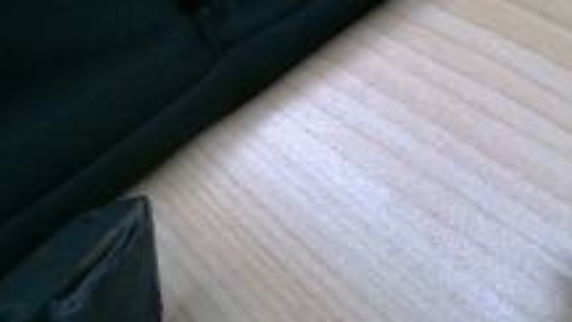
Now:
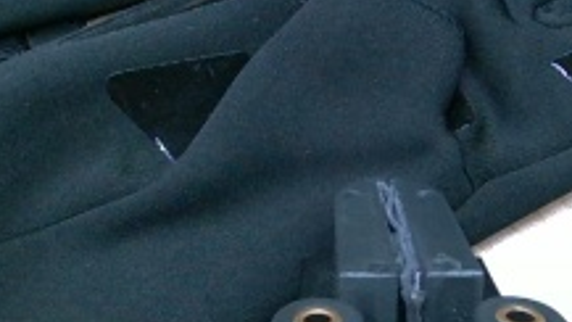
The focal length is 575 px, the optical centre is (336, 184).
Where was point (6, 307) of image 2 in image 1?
out of view
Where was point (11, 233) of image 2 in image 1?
out of view
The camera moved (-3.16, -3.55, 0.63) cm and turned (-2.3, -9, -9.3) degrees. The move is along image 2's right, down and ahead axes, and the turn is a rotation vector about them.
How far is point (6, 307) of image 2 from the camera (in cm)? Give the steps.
In image 1: out of view, so can't triangulate
Depth ~ 10.9 cm
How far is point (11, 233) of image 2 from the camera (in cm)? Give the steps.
In image 1: out of view, so can't triangulate
Depth ~ 11.3 cm
